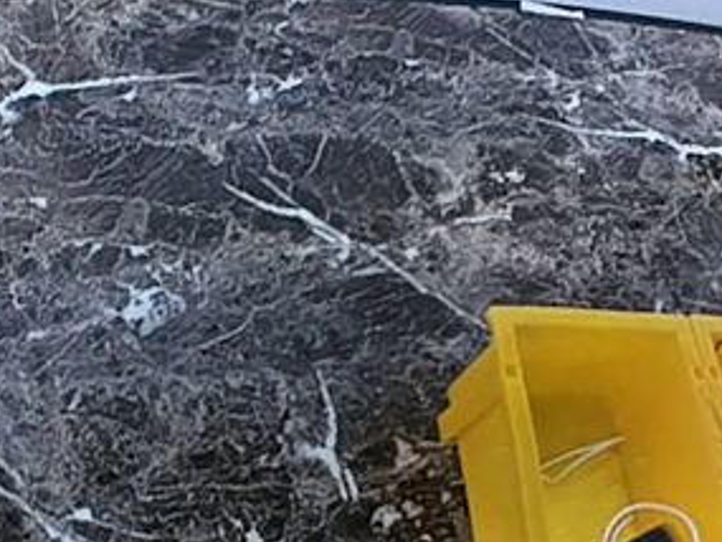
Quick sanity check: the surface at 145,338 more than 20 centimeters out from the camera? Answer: yes
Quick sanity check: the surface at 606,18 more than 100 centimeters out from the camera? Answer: no
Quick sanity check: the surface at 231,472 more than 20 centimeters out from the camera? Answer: yes
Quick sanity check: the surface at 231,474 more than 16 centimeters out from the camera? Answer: yes
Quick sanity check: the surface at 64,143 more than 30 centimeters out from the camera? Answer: yes
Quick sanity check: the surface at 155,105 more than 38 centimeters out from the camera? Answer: yes
